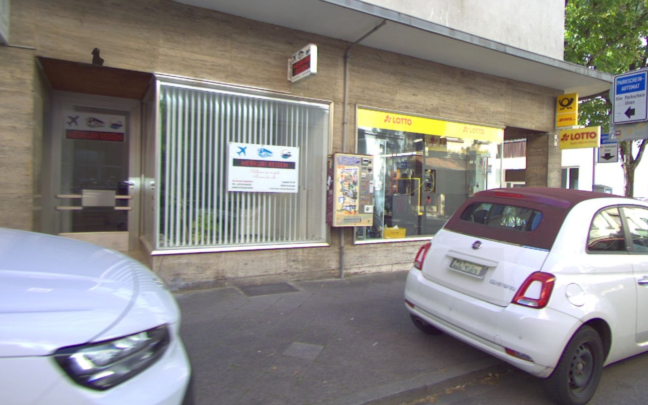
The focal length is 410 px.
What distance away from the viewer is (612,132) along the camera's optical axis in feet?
21.1

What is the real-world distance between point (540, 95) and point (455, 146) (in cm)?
230

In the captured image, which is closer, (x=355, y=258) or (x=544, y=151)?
(x=355, y=258)

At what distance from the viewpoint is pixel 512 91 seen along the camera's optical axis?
8.15m

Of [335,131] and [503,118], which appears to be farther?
[503,118]

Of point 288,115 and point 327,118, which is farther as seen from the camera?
point 288,115

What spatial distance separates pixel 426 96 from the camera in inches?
279

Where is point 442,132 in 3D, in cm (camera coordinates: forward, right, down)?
(728, 214, -122)

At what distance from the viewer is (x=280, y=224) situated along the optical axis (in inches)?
289

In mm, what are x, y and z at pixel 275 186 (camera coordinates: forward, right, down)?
(5831, -695, -218)

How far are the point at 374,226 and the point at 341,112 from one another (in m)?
2.07

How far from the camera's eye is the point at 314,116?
6.43 m

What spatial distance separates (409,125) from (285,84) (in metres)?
2.32

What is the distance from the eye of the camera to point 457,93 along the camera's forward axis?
738 centimetres

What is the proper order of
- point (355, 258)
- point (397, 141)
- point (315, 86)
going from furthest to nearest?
point (397, 141)
point (355, 258)
point (315, 86)

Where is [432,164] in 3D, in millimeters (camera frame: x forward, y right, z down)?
(7904, 2128, -708)

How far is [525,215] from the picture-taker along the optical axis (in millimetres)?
3288

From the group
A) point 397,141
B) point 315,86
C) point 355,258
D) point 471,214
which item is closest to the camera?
point 471,214

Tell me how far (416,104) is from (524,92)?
2954mm

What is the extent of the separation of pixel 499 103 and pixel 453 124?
1358 millimetres

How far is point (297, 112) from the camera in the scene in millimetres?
7092

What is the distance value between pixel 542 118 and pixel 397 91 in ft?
13.3

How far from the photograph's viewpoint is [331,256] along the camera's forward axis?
628 centimetres
